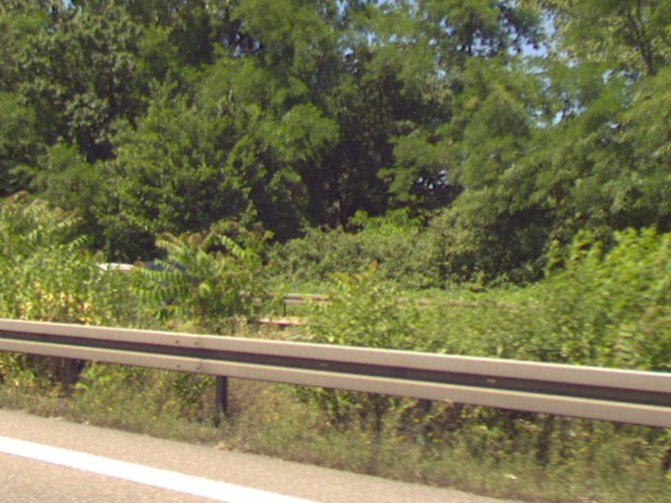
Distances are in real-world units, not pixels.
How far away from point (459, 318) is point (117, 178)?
3913 cm

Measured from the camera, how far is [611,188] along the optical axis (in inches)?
1192

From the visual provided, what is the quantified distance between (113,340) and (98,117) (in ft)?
141

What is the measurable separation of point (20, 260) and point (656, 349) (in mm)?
7698

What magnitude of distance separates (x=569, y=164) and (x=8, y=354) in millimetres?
24855

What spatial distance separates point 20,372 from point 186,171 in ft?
98.6

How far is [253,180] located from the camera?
4163 cm

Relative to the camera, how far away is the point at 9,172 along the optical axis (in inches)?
2416

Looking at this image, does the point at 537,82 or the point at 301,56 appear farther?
the point at 301,56

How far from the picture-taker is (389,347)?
25.3 ft

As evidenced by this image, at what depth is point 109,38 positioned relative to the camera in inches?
1979

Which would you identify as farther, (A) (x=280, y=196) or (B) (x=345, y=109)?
(B) (x=345, y=109)

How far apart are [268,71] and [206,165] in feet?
28.0

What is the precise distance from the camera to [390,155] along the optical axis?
48.3 meters

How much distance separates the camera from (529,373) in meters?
6.25

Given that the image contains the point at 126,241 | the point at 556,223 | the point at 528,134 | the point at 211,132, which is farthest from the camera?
the point at 126,241

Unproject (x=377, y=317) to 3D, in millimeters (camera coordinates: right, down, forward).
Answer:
(313, 496, 7943)

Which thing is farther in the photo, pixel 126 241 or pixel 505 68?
pixel 126 241

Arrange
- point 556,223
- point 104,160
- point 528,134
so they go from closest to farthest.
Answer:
point 528,134
point 556,223
point 104,160

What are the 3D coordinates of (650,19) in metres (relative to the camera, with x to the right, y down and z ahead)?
(10.56, -7.62, 35.13)

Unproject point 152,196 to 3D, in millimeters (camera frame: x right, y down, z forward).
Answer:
(-7624, -2244, 41648)

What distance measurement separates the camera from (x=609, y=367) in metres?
6.04

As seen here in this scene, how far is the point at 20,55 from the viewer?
51.9 m
